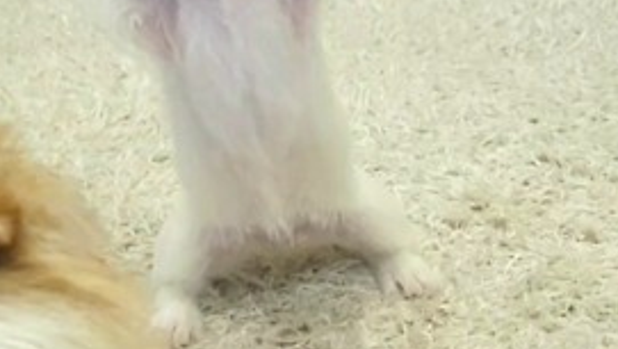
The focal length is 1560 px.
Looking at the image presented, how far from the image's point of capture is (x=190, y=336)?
4.83 ft

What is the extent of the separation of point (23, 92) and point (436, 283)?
28.5 inches

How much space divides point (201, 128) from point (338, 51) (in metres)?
0.71

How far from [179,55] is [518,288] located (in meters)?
0.41

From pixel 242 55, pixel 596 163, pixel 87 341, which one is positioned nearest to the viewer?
pixel 87 341

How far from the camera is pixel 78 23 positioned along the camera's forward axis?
2.23 metres

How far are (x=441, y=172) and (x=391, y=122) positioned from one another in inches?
5.8

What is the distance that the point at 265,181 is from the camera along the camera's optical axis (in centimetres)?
143

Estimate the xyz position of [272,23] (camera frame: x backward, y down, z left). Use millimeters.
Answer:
(-1389, -134, 33)

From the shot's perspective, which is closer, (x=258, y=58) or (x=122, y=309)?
(x=122, y=309)

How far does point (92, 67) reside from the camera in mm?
2067

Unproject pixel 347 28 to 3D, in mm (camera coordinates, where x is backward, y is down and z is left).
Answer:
(-2171, -203, -53)

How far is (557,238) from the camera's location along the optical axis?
1606 millimetres

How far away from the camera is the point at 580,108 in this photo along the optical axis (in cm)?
188

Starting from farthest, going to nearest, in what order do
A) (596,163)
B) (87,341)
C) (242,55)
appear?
1. (596,163)
2. (242,55)
3. (87,341)

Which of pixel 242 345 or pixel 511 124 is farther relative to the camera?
pixel 511 124

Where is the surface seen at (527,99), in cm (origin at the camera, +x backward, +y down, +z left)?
(-192, -9, -27)

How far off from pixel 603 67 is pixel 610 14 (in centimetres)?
19

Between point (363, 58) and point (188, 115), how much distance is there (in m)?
0.69

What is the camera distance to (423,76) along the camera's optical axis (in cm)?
200

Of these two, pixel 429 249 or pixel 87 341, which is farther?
pixel 429 249

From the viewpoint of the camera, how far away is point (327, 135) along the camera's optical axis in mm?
1434

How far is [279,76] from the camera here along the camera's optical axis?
1.39 m
